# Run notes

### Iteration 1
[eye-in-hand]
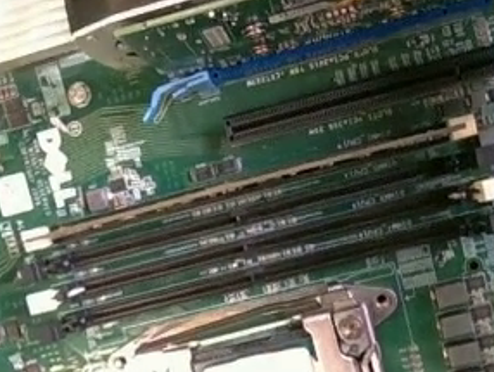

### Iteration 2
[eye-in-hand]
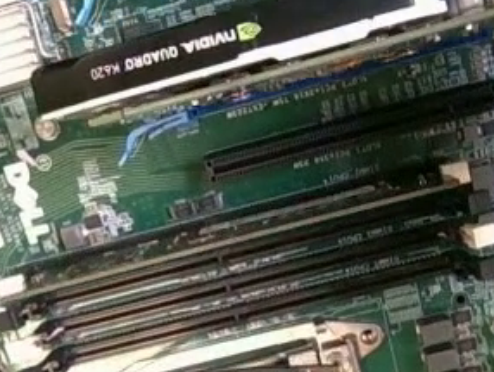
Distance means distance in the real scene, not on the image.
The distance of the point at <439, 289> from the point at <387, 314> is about 19 mm.
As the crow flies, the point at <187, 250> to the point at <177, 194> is 23 mm.
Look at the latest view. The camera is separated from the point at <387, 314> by 225 mm.
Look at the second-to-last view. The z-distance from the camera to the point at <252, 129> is 224 mm.
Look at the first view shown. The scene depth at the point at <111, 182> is 238 mm.
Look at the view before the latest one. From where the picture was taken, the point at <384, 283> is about 230 mm away.
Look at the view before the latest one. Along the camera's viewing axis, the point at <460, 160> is 220 mm out.
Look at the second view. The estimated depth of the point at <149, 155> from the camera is 221 mm.
